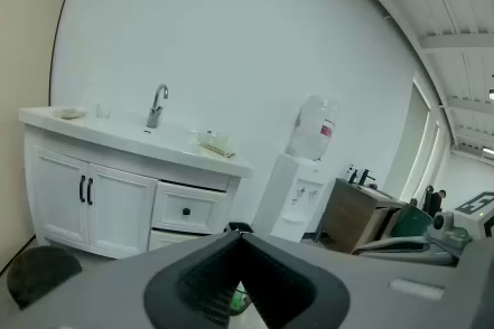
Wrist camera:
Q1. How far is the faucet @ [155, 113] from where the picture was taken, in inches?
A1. 34.2 in

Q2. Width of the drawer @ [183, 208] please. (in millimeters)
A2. 304 mm

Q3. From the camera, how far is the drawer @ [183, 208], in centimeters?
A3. 67.2 cm

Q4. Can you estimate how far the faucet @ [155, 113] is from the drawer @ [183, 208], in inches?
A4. 21.4 in

